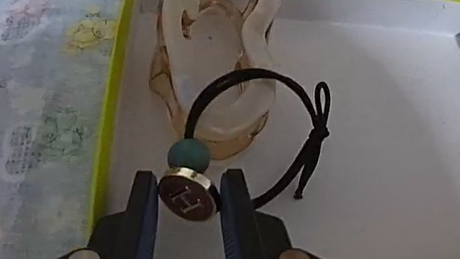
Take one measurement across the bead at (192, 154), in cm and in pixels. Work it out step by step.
Actual size ≈ 1.3 cm
Opposite edges: (169, 150), (210, 158)
Size in pixels = √((210 − 169)² + (158 − 150)²) = 42 px
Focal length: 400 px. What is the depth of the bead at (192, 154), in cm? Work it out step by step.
Depth = focal length × actual size ÷ size in pixels = 400 × 1.3 ÷ 42 = 12.4 cm
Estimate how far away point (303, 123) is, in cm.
16.8
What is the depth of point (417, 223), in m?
0.137
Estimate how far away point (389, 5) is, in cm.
20.3
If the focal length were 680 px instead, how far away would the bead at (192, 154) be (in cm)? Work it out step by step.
Depth = focal length × actual size ÷ size in pixels = 680 × 1.3 ÷ 42 = 21.0 cm
